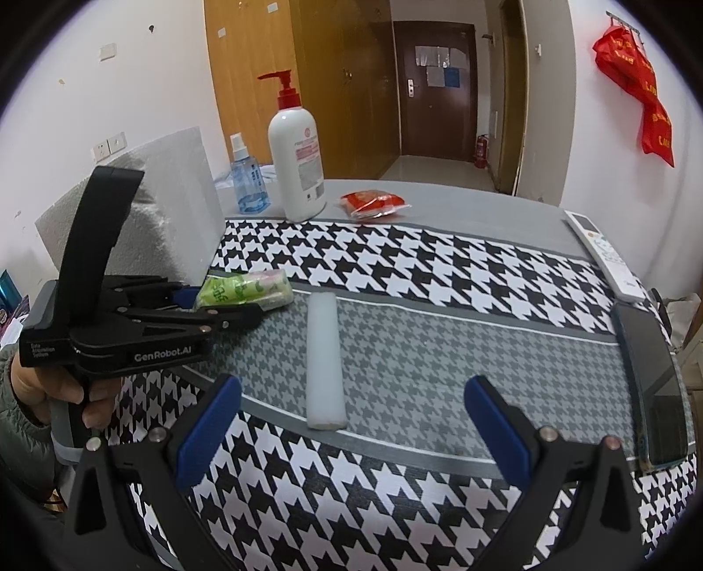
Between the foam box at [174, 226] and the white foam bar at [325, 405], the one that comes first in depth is the white foam bar.
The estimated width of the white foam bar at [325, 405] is 2 cm.
